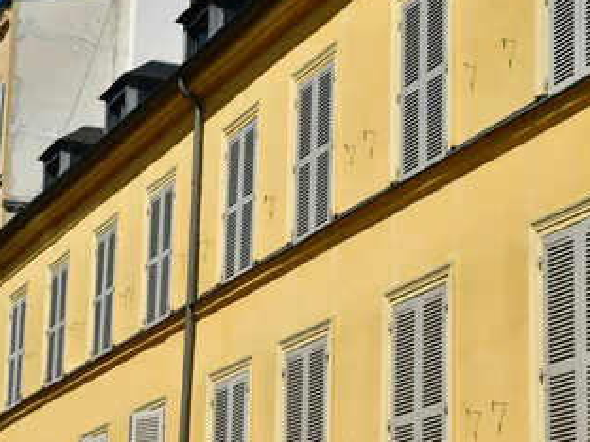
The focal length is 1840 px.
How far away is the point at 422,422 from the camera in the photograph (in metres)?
16.2

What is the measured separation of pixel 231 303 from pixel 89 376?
16.8ft

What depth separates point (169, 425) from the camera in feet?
73.8

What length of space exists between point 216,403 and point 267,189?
2548mm

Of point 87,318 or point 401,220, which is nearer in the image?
point 401,220

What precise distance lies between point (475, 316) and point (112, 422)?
9944 millimetres

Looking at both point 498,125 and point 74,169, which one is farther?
point 74,169

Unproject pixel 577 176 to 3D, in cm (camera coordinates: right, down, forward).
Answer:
(221, -35, 1453)

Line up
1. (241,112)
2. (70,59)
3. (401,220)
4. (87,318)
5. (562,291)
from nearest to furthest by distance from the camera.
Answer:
(562,291) → (401,220) → (241,112) → (87,318) → (70,59)

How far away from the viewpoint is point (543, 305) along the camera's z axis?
1461 centimetres

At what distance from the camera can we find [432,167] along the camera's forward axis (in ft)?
54.9

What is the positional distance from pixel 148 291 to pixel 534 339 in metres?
10.1

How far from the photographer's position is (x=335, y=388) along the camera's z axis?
1812 cm

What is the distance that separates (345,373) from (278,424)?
1.56m

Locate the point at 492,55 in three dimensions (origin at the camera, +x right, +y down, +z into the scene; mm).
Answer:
(1709, -1431, 16079)

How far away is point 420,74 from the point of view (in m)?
17.4

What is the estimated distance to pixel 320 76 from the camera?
19.7m

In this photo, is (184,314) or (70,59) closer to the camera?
(184,314)

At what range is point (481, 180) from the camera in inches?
630

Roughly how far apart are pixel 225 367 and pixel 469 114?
18.9ft

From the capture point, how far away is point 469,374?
1554 centimetres

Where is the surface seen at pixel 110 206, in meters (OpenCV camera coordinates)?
(-2.60, -0.20, 25.92)

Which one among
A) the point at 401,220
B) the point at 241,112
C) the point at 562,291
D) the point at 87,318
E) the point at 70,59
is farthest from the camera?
the point at 70,59
